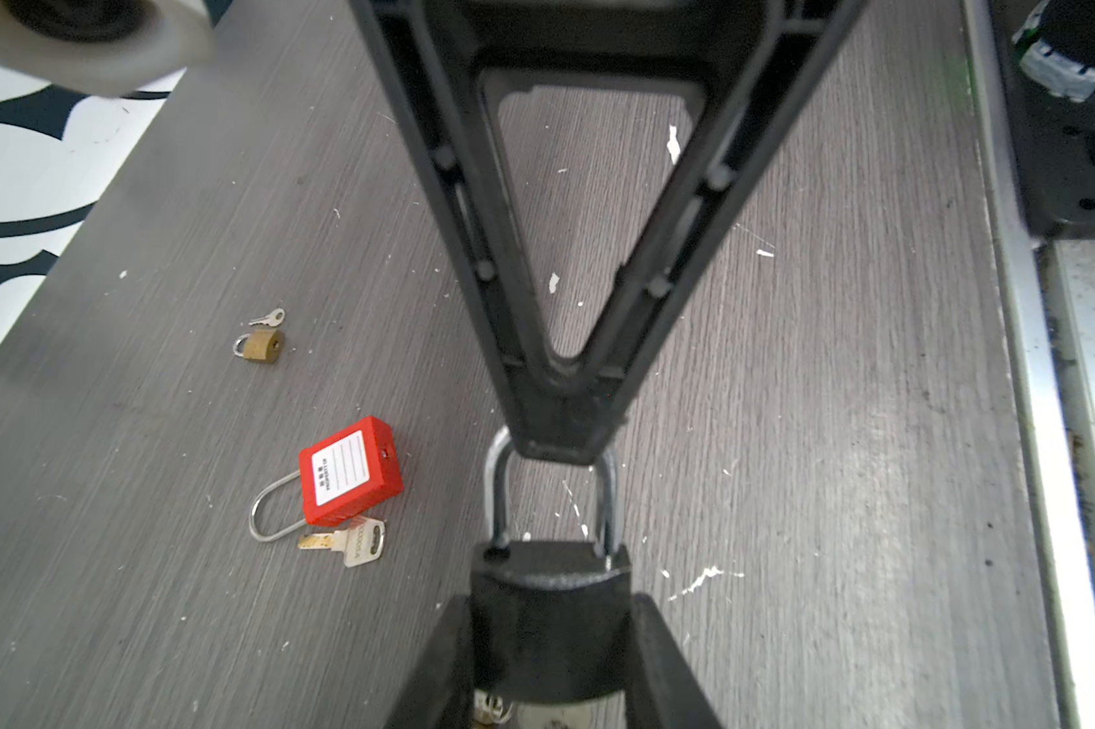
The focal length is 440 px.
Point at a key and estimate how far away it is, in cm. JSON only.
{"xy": [363, 539], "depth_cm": 22.7}
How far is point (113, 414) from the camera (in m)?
0.316
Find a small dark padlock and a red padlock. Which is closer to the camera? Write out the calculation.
Small dark padlock: at (550, 591), depth ~ 8.2 cm
Red padlock: at (350, 468), depth ~ 22.4 cm
Depths: 8.2 < 22.4
Closer to the camera: small dark padlock
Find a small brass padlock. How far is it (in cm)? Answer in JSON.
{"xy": [258, 346], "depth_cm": 28.9}
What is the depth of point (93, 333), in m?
0.360
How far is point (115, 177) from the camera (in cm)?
45.0
